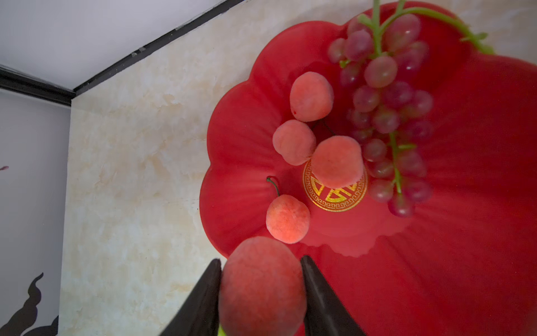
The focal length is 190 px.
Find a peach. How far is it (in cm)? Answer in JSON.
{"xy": [312, 91], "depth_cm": 16.0}
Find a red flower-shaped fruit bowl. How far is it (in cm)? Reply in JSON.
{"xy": [437, 272], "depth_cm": 13.2}
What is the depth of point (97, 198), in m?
0.37
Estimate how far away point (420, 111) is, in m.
0.13
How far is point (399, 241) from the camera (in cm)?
15.8
